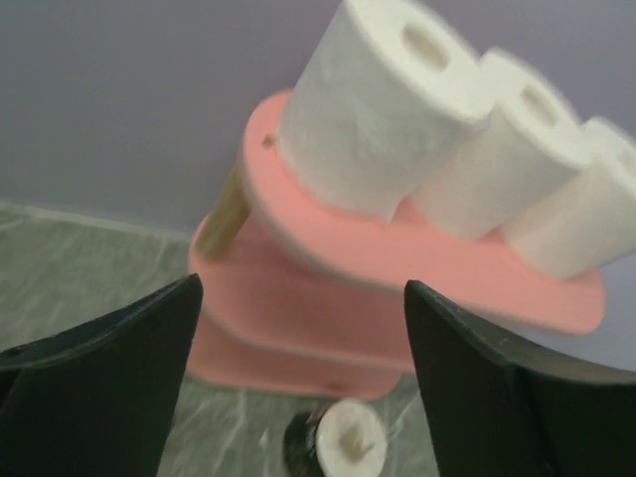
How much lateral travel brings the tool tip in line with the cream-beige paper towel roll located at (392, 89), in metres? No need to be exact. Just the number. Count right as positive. 0.04
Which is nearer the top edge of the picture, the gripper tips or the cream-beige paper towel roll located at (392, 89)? the cream-beige paper towel roll located at (392, 89)
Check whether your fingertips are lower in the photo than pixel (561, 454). no
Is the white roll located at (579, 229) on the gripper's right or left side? right
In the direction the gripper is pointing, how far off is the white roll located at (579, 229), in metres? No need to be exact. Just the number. 0.13
